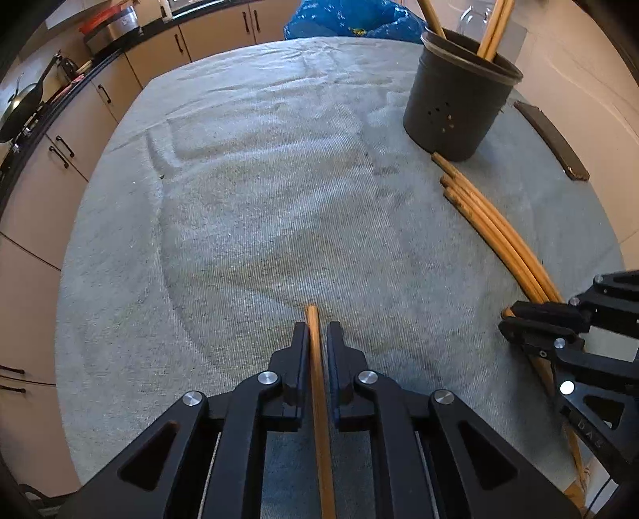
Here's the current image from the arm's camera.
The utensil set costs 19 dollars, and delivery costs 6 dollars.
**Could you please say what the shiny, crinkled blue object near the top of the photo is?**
It looks like a blue plastic bag.

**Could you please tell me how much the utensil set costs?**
19 dollars

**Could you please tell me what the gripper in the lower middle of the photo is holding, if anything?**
It is holding a single thin wooden stick between its black jaws.

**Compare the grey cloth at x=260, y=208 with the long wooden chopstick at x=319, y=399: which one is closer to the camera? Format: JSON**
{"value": "long wooden chopstick"}

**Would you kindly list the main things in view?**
There are wooden sticks, a dark pot-shaped holder, black grippers, a round table with a grey cover, a blue plastic bag, cabinets, a pan and a pot with a red lid.

